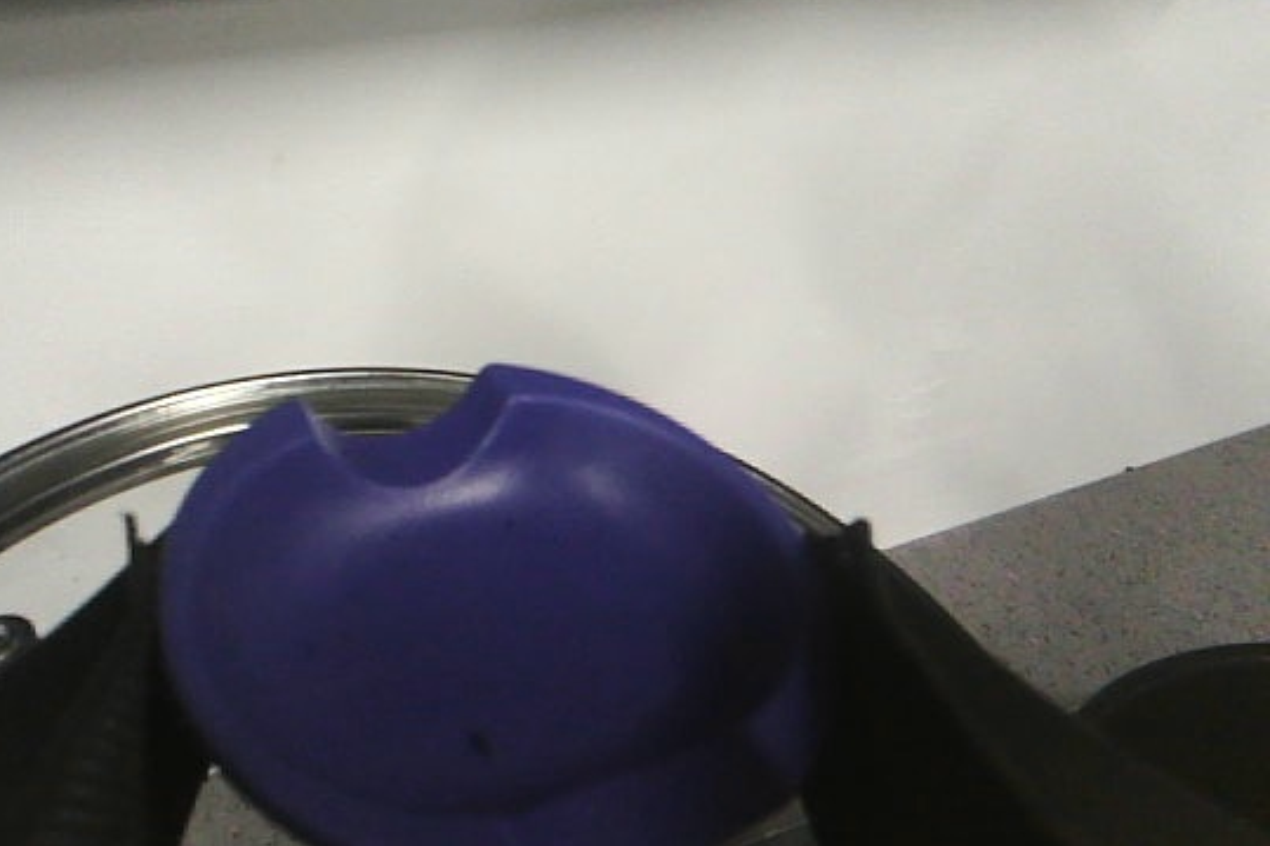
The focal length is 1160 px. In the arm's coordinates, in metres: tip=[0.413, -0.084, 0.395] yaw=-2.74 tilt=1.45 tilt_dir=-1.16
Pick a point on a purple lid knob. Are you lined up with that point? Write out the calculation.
Purple lid knob: at (493, 646)
Where the gripper would land, going straight down: (513, 606)
Offset right in the picture ~ -0.002 m
Offset up in the picture ~ -0.012 m
Picture right, in the arm's axes = (cos(yaw), sin(yaw)) = (cos(-2.74), sin(-2.74)) = (-0.920, -0.391)
Picture up, in the arm's axes = (-sin(yaw), cos(yaw)) = (0.391, -0.920)
Move = offset right * picture right + offset up * picture up = -0.002 * (-0.920, -0.391) + (-0.012) * (0.391, -0.920) = (-0.003, 0.012) m
Target = tip + move = (0.413, -0.084) + (-0.003, 0.012) = (0.410, -0.072) m
Length of the move = sqrt((-0.003)**2 + 0.012**2) = 0.012 m
Lined up (within 0.02 m)? 0.012 < 0.02, so yes
